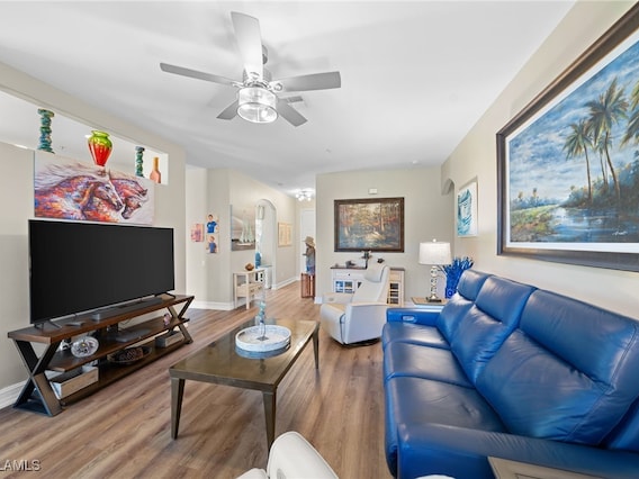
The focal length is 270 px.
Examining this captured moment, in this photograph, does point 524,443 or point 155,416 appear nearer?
point 524,443

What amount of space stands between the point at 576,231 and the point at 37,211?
4.03 meters

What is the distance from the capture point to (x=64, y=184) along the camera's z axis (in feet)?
8.44

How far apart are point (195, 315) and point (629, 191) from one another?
5268 mm

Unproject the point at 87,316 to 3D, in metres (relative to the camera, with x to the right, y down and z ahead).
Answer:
(-2.15, 0.71, 2.50)

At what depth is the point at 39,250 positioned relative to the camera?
7.06 feet

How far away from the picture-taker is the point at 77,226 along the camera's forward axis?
2414 mm

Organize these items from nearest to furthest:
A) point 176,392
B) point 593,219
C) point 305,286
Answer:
1. point 593,219
2. point 176,392
3. point 305,286

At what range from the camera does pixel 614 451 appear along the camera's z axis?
90 centimetres

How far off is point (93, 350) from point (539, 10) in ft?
13.7

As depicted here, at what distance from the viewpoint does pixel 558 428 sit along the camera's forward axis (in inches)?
39.1

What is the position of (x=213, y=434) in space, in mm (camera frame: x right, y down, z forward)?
(-732, 1347, 1852)

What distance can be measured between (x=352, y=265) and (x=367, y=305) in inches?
80.8

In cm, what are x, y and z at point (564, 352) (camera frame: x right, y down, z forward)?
(107, 49, 115)

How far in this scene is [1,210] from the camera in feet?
7.09

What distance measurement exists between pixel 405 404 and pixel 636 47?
1.91 metres

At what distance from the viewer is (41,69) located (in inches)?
88.0

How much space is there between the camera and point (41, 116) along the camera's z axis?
2.46 meters

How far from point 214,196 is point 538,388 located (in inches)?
207

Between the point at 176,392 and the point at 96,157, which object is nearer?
the point at 176,392

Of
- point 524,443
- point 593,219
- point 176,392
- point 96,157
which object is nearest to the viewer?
point 524,443

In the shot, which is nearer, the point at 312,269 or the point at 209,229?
the point at 209,229

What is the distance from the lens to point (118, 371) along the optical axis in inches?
103
